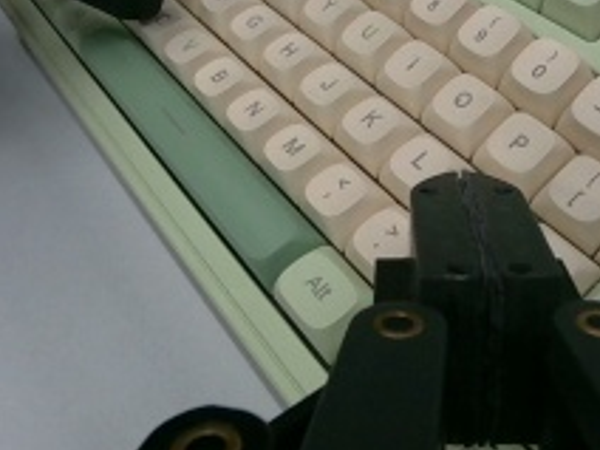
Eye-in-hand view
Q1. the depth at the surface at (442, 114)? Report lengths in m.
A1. 0.147 m

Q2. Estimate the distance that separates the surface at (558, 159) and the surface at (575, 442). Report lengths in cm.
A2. 8.4 cm

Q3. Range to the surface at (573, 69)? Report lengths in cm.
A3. 13.5 cm

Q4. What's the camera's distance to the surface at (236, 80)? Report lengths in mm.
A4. 177 mm

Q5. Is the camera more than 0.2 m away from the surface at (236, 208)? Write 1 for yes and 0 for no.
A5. 0

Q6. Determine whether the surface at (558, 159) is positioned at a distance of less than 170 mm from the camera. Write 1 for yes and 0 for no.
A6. 1

